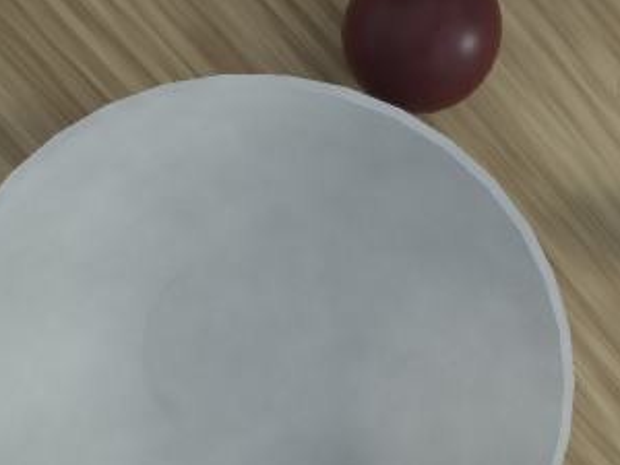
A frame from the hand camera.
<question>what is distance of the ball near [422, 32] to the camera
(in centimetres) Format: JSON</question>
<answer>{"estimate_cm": 24}</answer>
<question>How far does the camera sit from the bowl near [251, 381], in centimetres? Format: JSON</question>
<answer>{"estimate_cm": 30}</answer>
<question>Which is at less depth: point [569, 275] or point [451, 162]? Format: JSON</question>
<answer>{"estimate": "point [451, 162]"}</answer>
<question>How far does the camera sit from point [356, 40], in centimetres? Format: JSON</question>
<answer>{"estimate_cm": 25}</answer>
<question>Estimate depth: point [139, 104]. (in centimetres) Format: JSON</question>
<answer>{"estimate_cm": 23}</answer>
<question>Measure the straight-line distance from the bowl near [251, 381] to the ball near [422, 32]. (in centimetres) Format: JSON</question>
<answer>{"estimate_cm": 14}</answer>
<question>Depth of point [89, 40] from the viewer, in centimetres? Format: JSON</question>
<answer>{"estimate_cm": 28}</answer>
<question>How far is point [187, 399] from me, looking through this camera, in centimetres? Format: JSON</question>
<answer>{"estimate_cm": 30}</answer>
